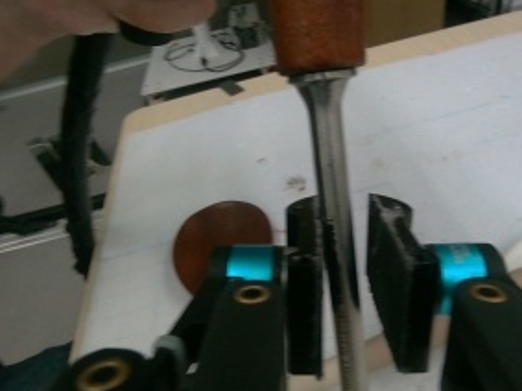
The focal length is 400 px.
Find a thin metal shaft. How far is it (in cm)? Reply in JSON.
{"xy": [321, 85], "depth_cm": 7.1}
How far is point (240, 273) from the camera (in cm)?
7.8
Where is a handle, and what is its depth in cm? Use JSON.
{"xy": [316, 19], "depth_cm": 6.5}
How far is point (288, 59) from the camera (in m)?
0.068
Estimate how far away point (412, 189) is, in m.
0.318
